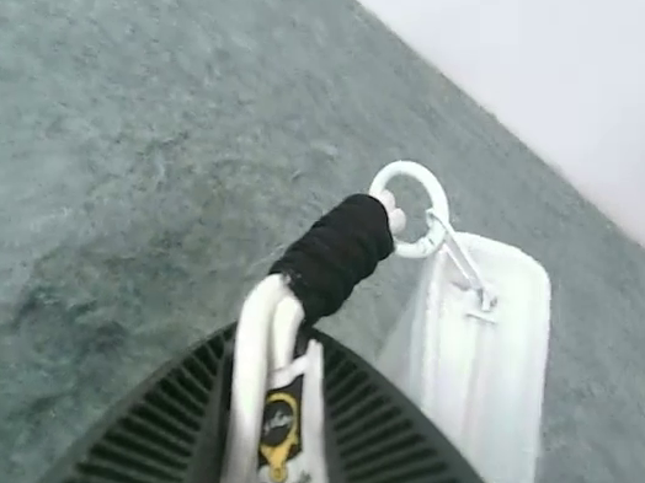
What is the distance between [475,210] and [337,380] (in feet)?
1.043

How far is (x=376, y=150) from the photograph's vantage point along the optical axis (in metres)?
0.403

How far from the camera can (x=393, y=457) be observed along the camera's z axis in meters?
0.092

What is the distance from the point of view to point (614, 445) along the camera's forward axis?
0.361 meters

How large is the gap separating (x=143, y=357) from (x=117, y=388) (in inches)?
0.80

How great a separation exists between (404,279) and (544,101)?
0.221 m

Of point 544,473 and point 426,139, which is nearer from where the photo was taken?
point 544,473

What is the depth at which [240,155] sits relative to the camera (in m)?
0.366

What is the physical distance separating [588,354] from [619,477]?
0.257 ft

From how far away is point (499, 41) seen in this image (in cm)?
47.0

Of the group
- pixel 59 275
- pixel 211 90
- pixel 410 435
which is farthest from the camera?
pixel 211 90

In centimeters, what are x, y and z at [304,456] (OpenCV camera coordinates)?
(-0.4, 4.2, 10.9)

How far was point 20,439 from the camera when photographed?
0.263m

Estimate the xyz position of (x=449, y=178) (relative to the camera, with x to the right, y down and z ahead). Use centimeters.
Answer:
(9.5, -4.7, 41.5)

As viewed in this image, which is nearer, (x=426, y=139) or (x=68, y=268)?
(x=68, y=268)

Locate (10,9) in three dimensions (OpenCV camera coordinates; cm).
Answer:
(-20.6, -15.4, 36.4)

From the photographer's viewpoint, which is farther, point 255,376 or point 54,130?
point 54,130

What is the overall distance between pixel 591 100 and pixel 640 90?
1.38 inches

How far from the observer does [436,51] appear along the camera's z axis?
49.9 cm

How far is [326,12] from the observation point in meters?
0.450

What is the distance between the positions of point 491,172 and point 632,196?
0.458ft

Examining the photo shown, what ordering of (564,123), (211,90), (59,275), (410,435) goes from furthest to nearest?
1. (564,123)
2. (211,90)
3. (59,275)
4. (410,435)

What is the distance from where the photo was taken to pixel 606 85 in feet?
1.454
